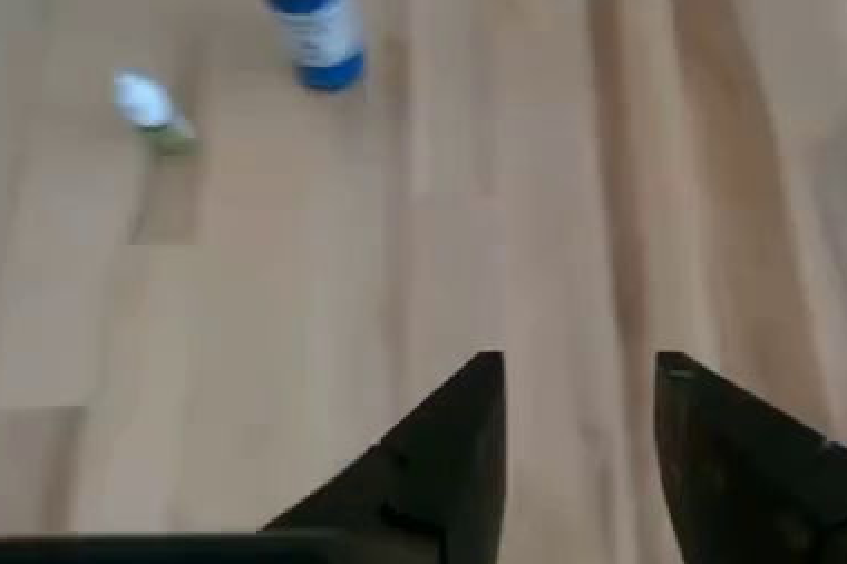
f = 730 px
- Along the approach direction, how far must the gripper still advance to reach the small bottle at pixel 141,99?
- 20.5 cm
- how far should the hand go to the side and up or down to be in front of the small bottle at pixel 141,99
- 16.7 cm left / 1.3 cm up
